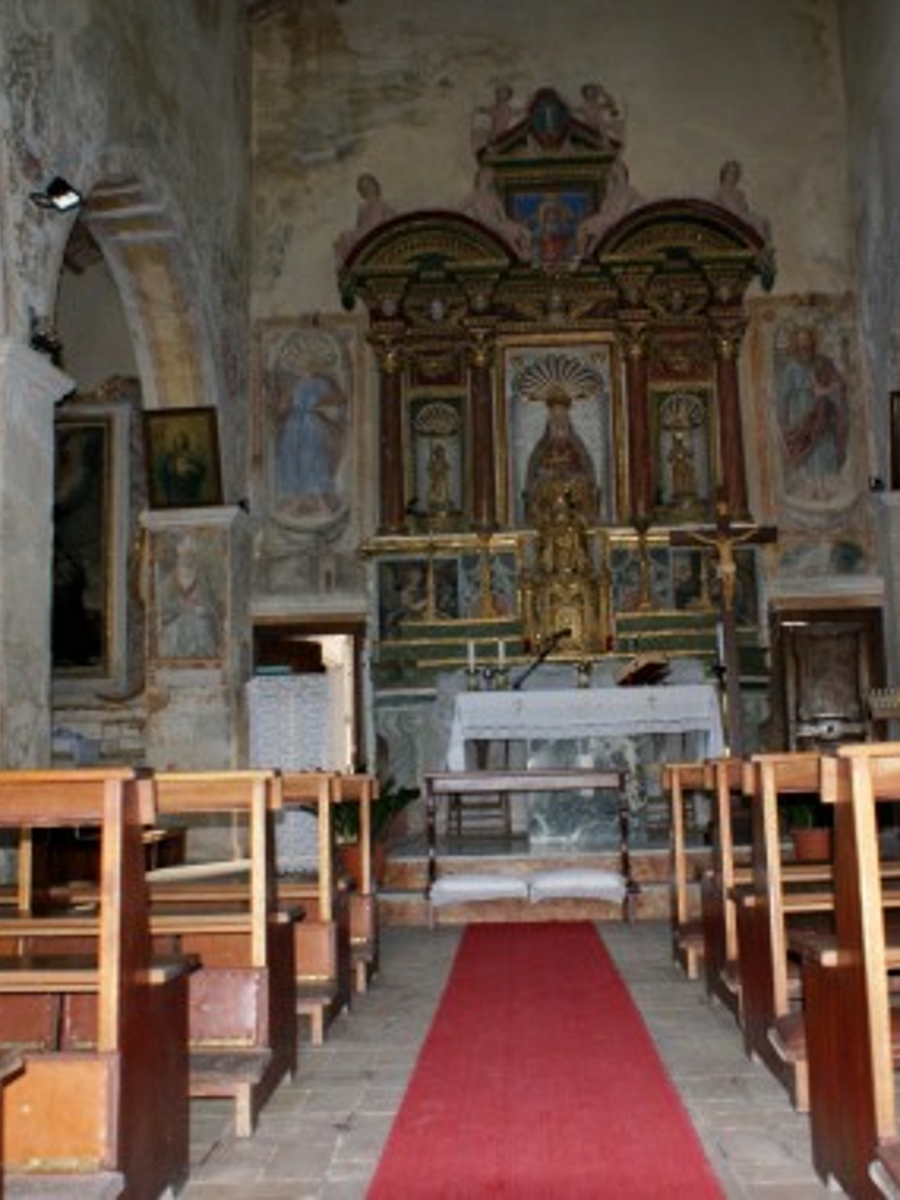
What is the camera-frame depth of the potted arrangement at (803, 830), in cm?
643.0
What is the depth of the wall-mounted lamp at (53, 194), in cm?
739.8
